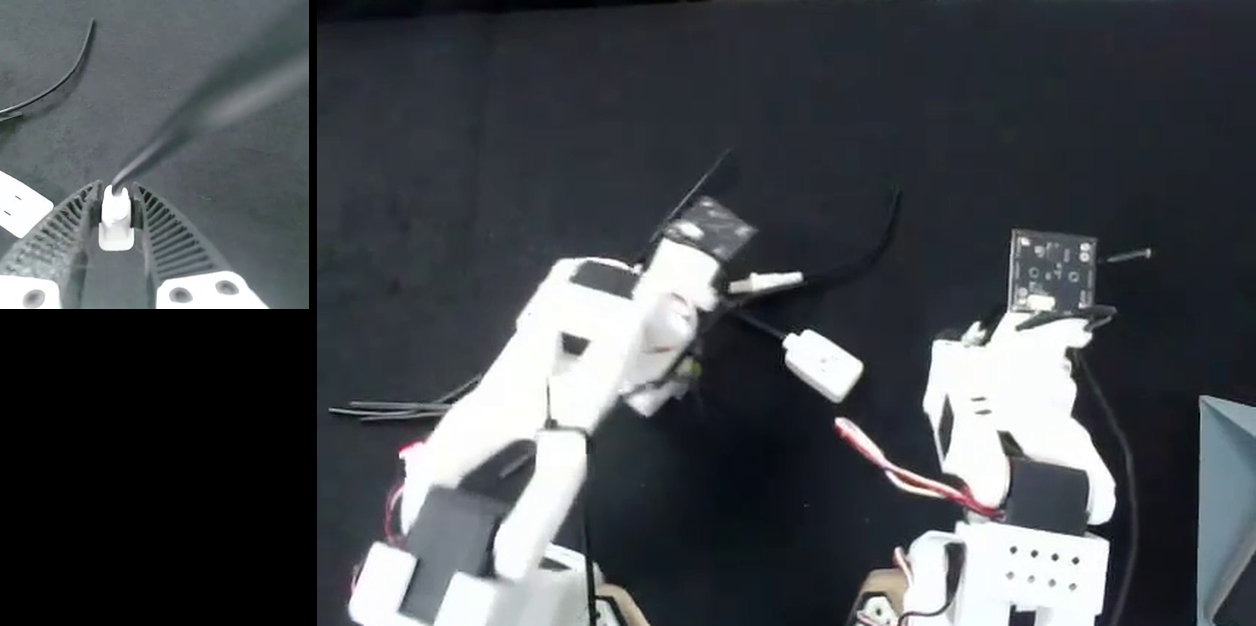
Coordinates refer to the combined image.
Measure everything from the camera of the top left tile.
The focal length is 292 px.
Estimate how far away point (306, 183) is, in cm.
21.0
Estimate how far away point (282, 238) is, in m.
0.201
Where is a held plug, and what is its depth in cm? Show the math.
Pixel: (116, 219)
Edges: (101, 218), (130, 218)
Apparent size = 130 - 101 = 29 px
True size ≈ 1.2 cm
Depth = focal length · true size / apparent size = 292 · 1.2 / 29 = 12.1 cm
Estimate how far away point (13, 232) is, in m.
0.191
